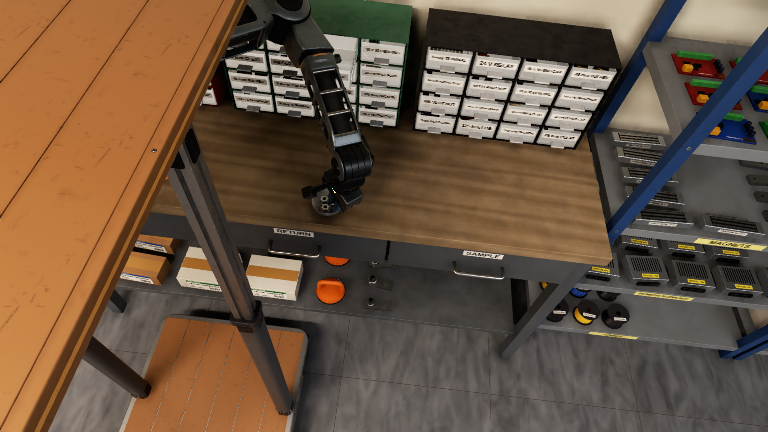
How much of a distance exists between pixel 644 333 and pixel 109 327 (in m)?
2.210

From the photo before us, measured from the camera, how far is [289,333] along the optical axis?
1.850 m

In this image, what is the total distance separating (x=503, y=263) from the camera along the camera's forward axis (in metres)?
1.343

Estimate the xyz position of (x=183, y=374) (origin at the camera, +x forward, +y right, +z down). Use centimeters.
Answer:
(173.5, -73.1, 57.8)

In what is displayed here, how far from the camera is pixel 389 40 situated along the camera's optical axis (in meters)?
1.212

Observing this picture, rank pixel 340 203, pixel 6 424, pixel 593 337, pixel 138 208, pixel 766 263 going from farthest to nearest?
pixel 593 337 → pixel 766 263 → pixel 340 203 → pixel 138 208 → pixel 6 424

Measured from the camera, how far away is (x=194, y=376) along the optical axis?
1.734 metres

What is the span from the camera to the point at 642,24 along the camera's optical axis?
4.314 feet

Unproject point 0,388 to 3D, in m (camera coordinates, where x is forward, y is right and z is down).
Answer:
(0.338, -0.273, 0.123)

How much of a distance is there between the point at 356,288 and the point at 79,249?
4.958 feet

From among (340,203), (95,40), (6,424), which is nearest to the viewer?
(6,424)

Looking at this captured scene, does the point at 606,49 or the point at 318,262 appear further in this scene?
the point at 318,262

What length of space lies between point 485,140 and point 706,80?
573mm

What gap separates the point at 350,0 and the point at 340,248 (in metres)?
0.686

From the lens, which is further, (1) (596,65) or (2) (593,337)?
(2) (593,337)

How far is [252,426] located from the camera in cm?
165.2

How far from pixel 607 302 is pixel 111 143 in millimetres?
2047

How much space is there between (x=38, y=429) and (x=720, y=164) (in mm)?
1824

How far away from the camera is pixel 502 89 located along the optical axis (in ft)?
4.276

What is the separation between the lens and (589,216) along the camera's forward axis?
1.319 metres

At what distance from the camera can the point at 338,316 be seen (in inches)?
80.78

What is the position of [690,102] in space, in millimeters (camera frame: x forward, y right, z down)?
(1161, 748, -277)
